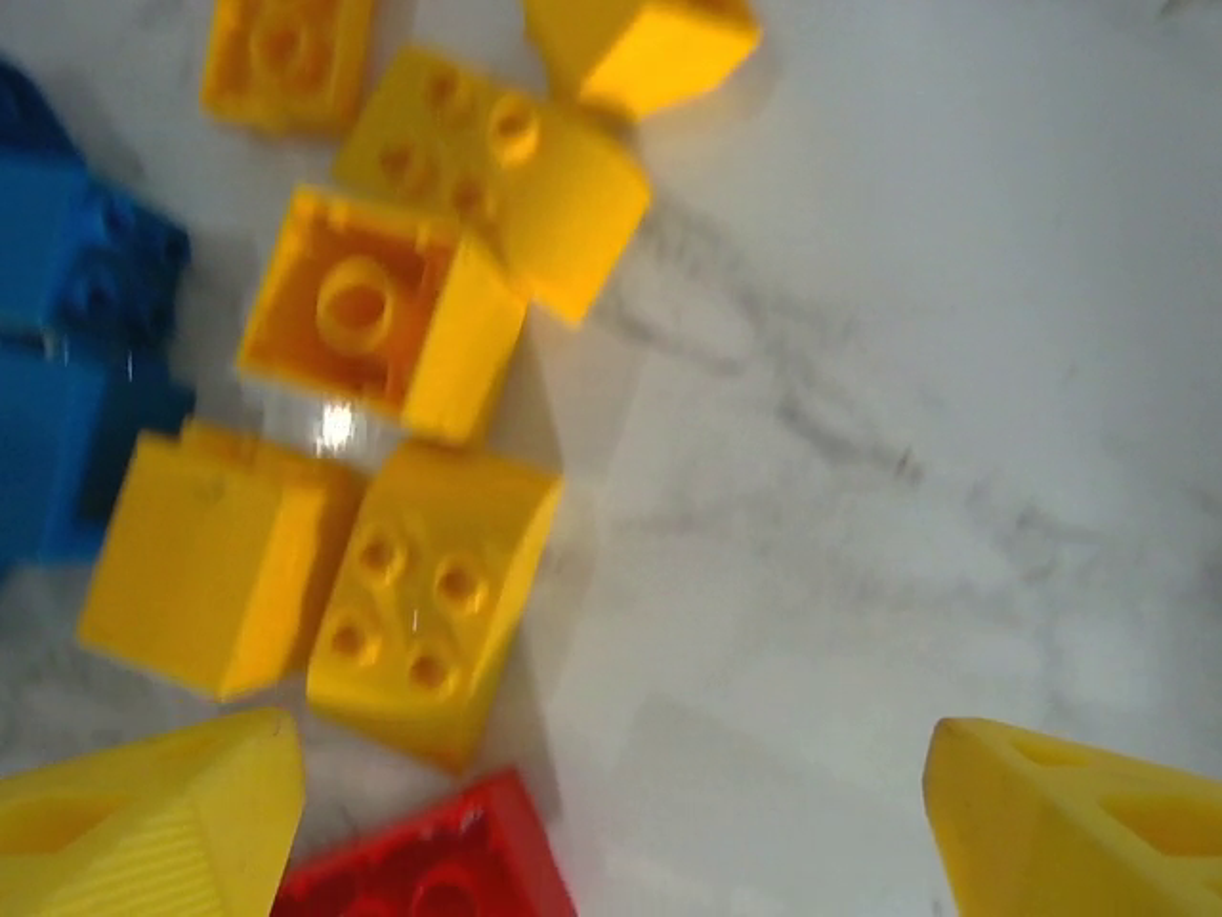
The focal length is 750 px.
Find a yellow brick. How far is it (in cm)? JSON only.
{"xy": [434, 577], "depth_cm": 13.4}
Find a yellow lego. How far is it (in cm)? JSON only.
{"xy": [447, 142], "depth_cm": 14.1}
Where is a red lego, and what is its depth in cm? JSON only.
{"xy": [472, 858], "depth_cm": 13.0}
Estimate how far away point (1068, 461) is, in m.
0.140
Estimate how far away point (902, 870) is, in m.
0.139
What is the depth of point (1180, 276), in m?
0.139
